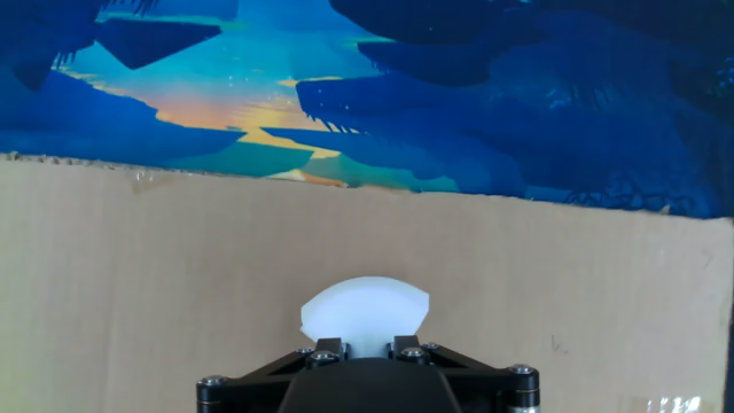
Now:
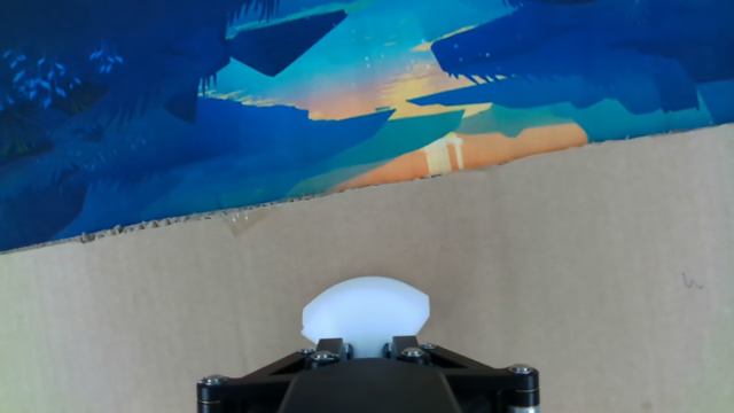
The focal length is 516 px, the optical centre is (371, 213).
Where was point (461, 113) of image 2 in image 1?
[310, 153]
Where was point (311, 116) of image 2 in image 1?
[159, 116]
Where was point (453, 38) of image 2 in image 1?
[319, 83]
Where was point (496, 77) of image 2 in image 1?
[350, 129]
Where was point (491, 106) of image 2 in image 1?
[339, 154]
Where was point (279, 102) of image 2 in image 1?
[130, 95]
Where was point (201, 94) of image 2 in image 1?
[54, 68]
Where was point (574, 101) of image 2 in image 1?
[413, 170]
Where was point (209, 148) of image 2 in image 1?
[46, 122]
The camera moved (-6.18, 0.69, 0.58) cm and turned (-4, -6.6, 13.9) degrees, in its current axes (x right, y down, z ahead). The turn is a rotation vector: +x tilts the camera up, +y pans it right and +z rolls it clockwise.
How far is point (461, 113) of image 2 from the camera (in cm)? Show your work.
Match in image 1: (310, 153)
Lens distortion: small
Corrected for the turn = (310, 153) rotated by (4, 6.6, -13.9) degrees = (352, 126)
Shift in x = 352 - 461 = -109 px
Pixels from centre = 352 - 371 = -19 px
Depth = (focal length * move right - pixels from centre * move ahead) / shift = (516 * (-6.18) - (-19) * 0.58) / (-109) = (-3188.88 - (-11.02)) / (-109) = -3177.86 / (-109) = 29.2 cm
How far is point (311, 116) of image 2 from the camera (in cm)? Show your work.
Match in image 1: (159, 116)
Lens distortion: small
Corrected for the turn = (159, 116) rotated by (4, 6.6, -13.9) degrees = (203, 129)
Shift in x = 203 - 311 = -108 px
Pixels from centre = 203 - 371 = -168 px
Depth = (focal length * move right - pixels from centre * move ahead) / shift = (516 * (-6.18) - (-168) * 0.58) / (-108) = (-3188.88 - (-97.44)) / (-108) = -3091.44 / (-108) = 28.6 cm
